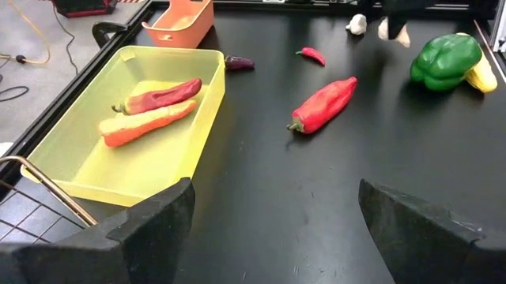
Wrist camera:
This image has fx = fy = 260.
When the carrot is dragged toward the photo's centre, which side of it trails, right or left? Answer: Left
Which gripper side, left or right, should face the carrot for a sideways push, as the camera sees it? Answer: Left
